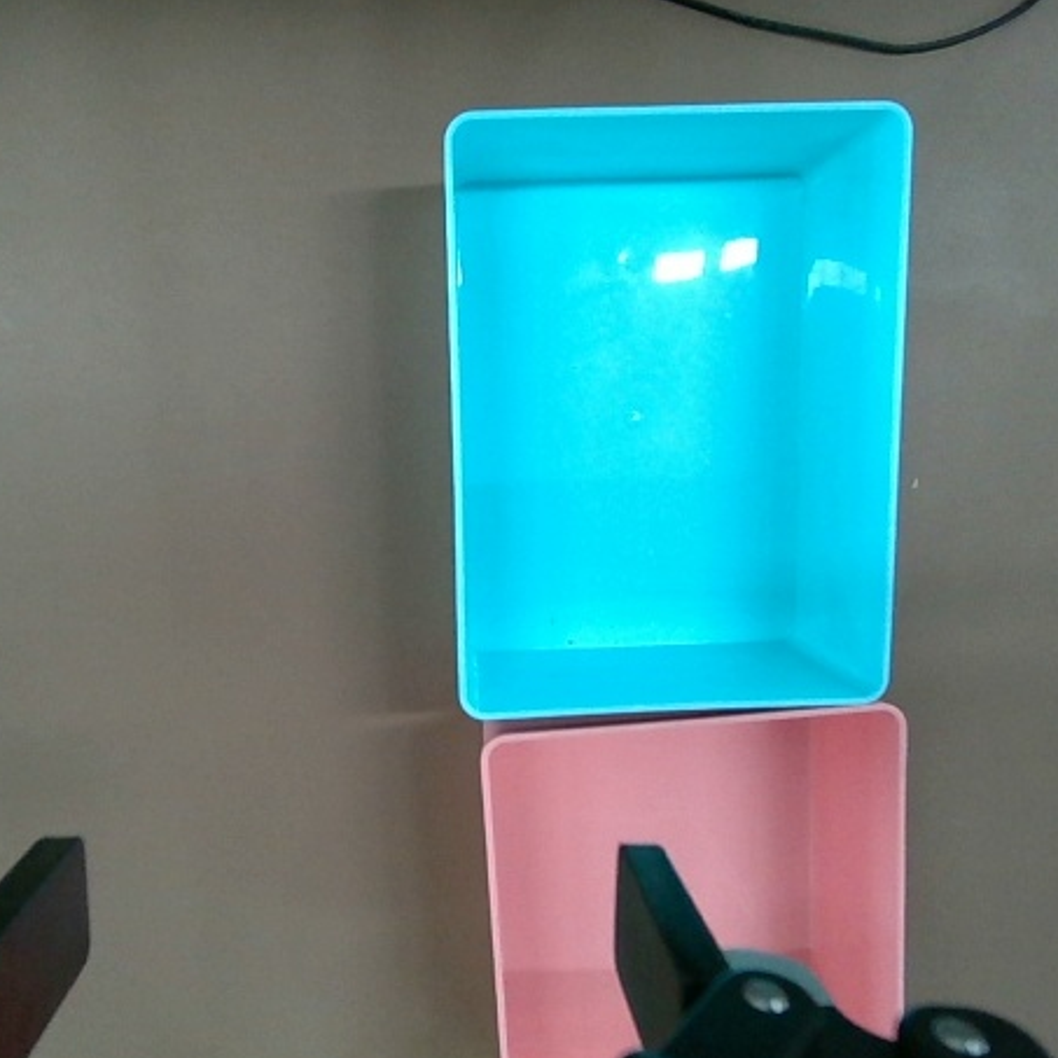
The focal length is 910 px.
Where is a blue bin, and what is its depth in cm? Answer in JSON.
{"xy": [680, 276], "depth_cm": 56.9}
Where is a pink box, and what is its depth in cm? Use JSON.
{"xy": [774, 811], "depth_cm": 61.3}
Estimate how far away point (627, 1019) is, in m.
0.633
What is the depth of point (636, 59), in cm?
54.9
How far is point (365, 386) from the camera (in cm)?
57.3
